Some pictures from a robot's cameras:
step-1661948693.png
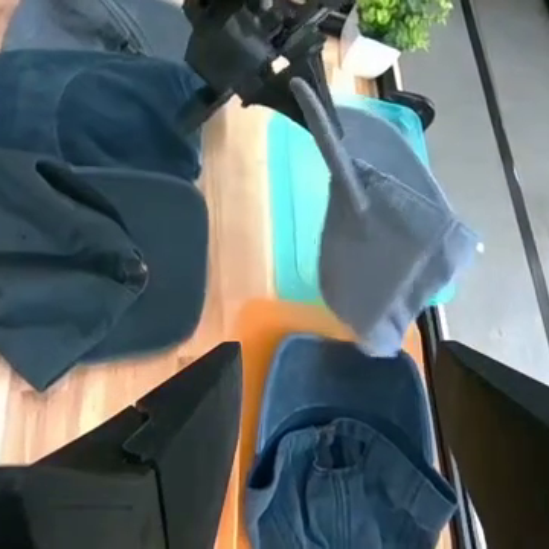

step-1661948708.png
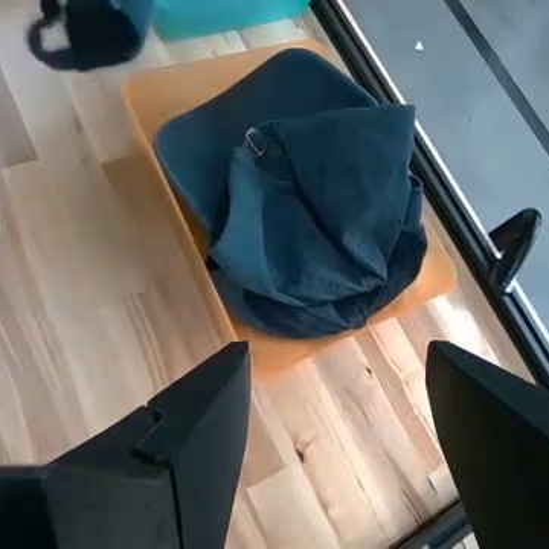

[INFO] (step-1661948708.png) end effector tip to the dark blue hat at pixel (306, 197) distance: 301 mm.
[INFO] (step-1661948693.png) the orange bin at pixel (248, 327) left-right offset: Left by 64 mm.
